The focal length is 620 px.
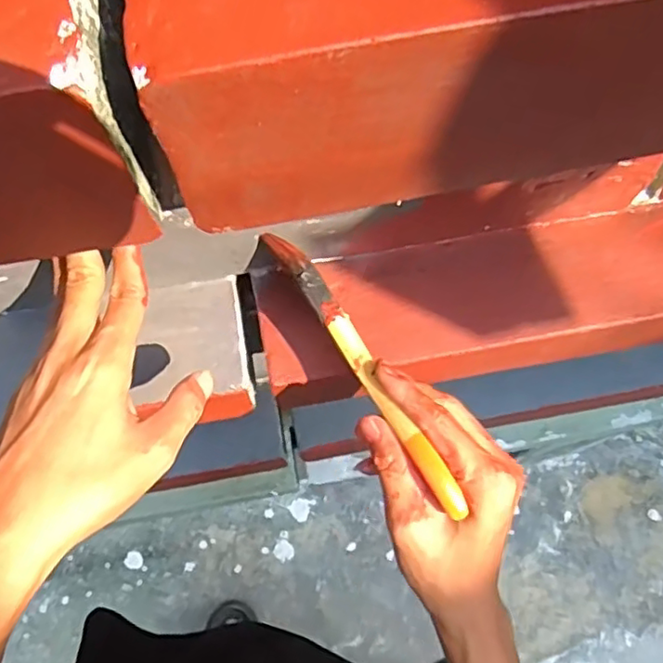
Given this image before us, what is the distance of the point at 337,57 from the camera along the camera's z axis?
15.1 centimetres

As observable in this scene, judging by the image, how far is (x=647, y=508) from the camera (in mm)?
1366

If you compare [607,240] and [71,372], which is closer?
[71,372]

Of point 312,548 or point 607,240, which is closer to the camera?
point 607,240

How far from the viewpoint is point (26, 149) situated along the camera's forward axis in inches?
6.66

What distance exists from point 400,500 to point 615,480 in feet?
4.084

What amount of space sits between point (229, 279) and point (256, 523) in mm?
1074

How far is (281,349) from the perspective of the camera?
1.371 ft

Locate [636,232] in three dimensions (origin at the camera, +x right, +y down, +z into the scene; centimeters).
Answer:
(22.0, -7.1, 44.4)

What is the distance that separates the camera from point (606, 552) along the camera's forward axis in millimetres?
1347

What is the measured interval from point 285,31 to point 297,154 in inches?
1.52

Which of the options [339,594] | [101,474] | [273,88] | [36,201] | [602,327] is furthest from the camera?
[339,594]

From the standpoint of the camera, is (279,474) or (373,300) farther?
(279,474)

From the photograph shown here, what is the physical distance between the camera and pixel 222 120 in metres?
0.165

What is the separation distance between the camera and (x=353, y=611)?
4.409 ft

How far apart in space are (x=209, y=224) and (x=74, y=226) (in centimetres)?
4.6

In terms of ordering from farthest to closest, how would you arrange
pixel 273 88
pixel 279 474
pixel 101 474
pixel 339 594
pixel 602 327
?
1. pixel 339 594
2. pixel 279 474
3. pixel 602 327
4. pixel 101 474
5. pixel 273 88

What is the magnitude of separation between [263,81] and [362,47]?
0.085ft

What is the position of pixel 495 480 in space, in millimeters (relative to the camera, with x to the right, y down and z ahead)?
(86, 78, 321)

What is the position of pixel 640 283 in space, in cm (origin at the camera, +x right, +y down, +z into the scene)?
(21.8, -3.4, 43.4)

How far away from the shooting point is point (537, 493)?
1414mm

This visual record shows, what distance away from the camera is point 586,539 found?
1.373 m

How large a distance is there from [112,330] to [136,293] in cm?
2.6
